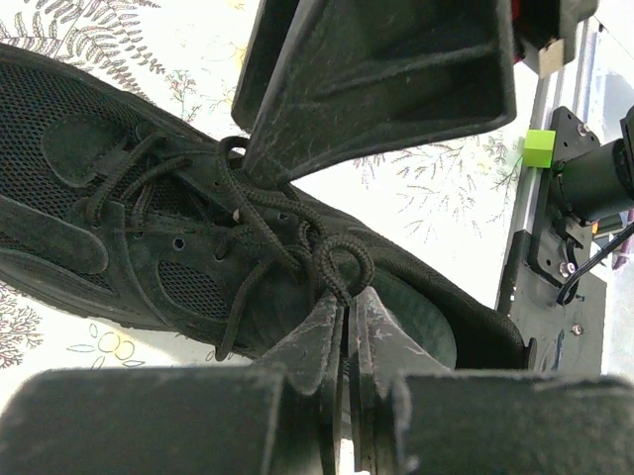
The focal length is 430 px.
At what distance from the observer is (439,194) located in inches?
13.04

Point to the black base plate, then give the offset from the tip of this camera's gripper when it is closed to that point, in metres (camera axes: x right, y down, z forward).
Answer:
[543, 277], offset (0.185, 0.015, 0.205)

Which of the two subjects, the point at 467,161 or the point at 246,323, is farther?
the point at 467,161

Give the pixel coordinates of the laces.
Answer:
(274, 223)

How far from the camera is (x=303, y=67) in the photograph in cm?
10.7

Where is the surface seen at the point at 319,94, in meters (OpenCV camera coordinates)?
(0.001, -0.038, 0.114)

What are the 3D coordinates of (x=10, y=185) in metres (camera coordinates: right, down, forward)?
(-0.106, -0.018, 0.157)

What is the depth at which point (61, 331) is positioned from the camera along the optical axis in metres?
0.207

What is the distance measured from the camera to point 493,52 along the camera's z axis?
99 mm

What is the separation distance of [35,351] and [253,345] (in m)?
0.108

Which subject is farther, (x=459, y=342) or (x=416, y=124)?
(x=459, y=342)

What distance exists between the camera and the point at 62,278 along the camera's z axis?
0.169m

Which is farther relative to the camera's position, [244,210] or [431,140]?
[244,210]

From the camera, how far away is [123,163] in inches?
6.27

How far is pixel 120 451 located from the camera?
1.21 inches

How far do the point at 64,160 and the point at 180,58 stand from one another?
5.42 inches

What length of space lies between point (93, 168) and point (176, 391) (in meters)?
0.151

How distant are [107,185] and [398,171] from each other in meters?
0.215

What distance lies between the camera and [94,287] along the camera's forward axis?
0.168m
